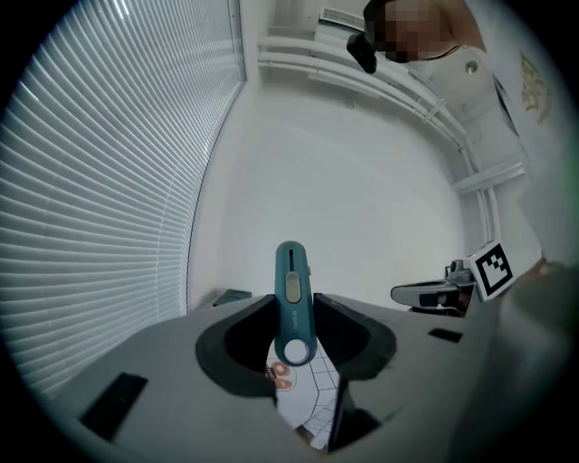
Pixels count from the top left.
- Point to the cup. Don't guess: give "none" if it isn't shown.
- none
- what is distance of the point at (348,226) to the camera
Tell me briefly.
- The point at (348,226) is at a depth of 91 cm.
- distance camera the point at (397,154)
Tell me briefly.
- The range from the camera to the point at (397,154) is 107 cm.
